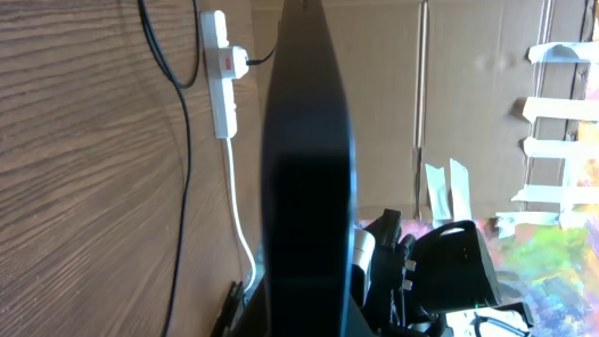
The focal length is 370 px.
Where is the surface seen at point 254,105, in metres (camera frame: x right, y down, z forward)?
(-0.114, -0.161, 0.942)

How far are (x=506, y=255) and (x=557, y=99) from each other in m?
0.488

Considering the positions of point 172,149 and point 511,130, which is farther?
point 511,130

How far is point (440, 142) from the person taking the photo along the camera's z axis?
102.7 centimetres

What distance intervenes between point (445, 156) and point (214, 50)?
73.0 centimetres

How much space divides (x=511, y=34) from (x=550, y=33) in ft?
0.322

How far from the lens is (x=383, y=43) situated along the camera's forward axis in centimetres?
95.3

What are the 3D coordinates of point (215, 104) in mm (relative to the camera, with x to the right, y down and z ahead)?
(-139, -107, 617)

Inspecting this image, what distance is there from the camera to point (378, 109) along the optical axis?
1.008 m

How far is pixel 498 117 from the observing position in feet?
3.264

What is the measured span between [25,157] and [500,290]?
13.56 inches

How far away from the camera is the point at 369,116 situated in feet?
3.332

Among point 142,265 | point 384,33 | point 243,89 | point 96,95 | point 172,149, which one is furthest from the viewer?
point 384,33

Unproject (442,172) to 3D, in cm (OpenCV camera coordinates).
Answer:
(41.1, 1.1, 105.4)

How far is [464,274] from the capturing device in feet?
0.862

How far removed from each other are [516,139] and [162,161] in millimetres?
960

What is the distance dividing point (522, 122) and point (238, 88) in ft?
2.532

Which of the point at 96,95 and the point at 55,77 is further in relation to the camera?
the point at 96,95

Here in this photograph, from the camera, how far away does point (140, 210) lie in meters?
0.390

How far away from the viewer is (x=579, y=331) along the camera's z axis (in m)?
1.209

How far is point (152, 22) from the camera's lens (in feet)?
1.369

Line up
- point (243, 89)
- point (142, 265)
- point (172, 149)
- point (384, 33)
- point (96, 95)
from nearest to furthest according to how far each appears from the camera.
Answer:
1. point (96, 95)
2. point (142, 265)
3. point (172, 149)
4. point (243, 89)
5. point (384, 33)
